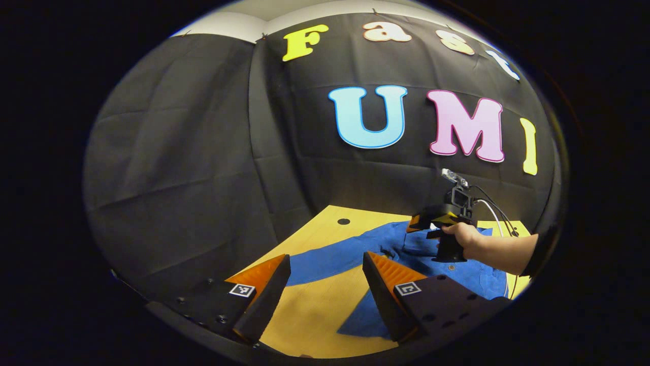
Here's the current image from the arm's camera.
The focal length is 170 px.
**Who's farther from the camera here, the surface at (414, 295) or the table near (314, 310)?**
That would be the table near (314, 310).

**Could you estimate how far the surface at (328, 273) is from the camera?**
Around 335 mm.

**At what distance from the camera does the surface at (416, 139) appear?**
542 mm or so.

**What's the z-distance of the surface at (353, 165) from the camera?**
The depth is 705 mm.

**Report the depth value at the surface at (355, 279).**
About 308 mm from the camera.

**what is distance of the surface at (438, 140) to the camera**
It's roughly 493 mm from the lens.

